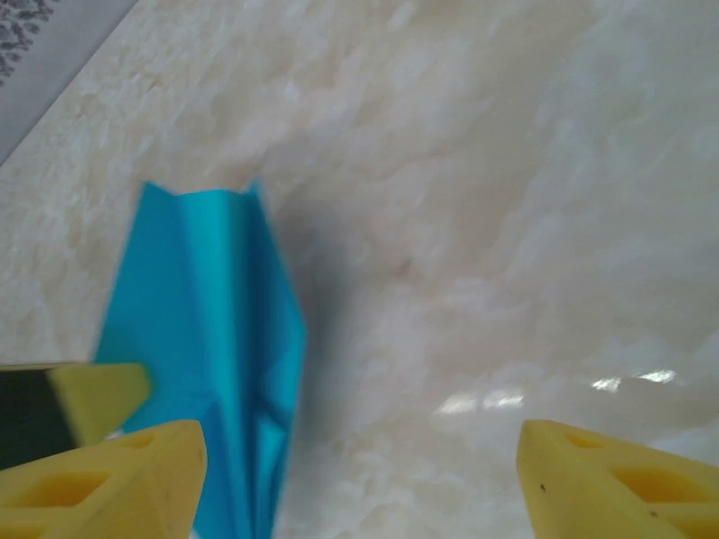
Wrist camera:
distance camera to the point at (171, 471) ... 7.9 centimetres
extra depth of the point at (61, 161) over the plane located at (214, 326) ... 28.7 centimetres
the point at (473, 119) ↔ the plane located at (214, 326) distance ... 14.3 centimetres
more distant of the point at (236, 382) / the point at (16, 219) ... the point at (16, 219)
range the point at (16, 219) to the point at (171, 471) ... 60.3 centimetres
